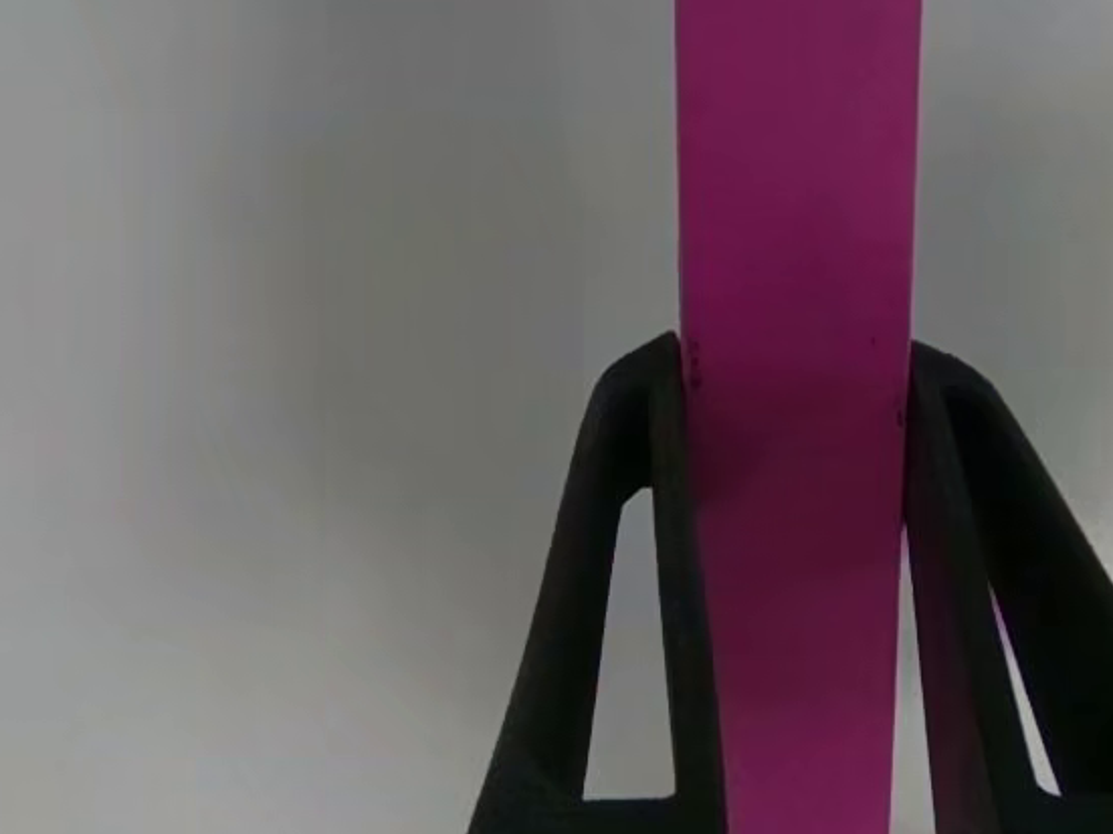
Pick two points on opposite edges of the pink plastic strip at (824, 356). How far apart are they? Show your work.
Actual span: about 2.0 cm
Edge pixels: (687, 356), (907, 356)
Span in the image = 907 - 687 = 220 px
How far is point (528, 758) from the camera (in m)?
0.08
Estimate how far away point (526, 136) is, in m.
0.15
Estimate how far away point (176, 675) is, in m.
0.18
